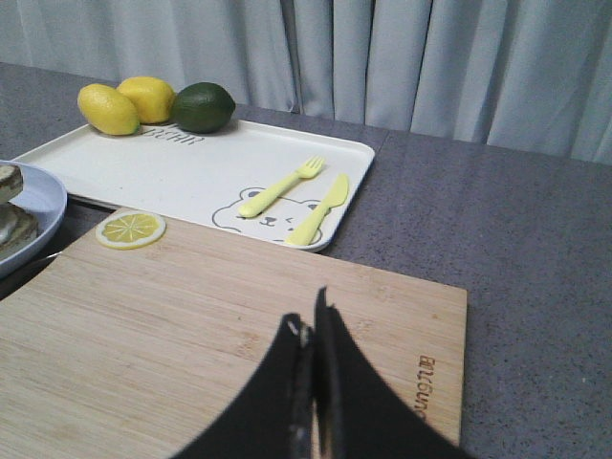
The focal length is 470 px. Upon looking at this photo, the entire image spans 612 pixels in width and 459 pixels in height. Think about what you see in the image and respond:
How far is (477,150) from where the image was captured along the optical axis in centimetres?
66.2

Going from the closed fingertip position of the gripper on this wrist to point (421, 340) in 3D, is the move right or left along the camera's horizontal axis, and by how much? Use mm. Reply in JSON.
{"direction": "right", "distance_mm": 79}

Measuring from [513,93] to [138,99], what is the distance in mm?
504

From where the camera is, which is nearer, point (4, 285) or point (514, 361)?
point (514, 361)

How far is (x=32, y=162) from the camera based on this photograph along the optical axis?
0.550 m

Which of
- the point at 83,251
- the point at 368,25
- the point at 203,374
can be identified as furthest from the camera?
the point at 368,25

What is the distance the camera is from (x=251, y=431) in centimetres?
6.8

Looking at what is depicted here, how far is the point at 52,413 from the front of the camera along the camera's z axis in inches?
10.81

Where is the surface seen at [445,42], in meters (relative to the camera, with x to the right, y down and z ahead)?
(0.177, -0.232, 0.618)

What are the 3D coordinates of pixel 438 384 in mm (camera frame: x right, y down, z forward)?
(83, 107, 304)

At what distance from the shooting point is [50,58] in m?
0.853

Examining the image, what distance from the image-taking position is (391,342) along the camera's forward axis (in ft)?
1.086

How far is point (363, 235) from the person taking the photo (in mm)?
468

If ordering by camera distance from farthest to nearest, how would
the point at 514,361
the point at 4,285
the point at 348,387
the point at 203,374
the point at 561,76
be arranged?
the point at 561,76 → the point at 4,285 → the point at 514,361 → the point at 203,374 → the point at 348,387

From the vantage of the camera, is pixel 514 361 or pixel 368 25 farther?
pixel 368 25

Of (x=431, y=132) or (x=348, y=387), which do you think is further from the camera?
(x=431, y=132)

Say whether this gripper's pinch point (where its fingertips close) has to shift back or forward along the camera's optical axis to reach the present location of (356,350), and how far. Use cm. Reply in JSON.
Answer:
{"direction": "back", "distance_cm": 2.5}

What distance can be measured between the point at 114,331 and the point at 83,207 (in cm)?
19.7

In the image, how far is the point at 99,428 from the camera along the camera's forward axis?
0.880 feet

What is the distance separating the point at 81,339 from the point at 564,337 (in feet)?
1.167

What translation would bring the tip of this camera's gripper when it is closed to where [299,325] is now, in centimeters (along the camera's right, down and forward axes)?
(-0.3, -0.8, -1.4)

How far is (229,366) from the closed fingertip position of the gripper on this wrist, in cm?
20.9

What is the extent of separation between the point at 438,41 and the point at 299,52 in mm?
209

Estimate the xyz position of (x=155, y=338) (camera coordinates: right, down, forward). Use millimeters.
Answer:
(-107, 82, 325)

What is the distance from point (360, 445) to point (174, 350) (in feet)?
0.914

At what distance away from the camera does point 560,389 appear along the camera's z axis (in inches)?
12.79

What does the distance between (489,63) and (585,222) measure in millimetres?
247
